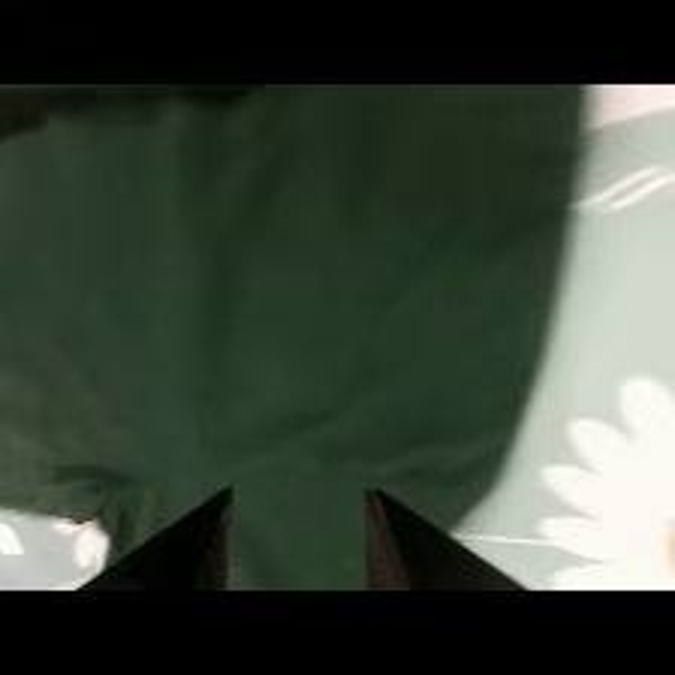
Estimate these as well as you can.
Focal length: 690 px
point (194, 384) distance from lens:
12 inches
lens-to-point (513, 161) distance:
8 inches
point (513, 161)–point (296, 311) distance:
4 inches
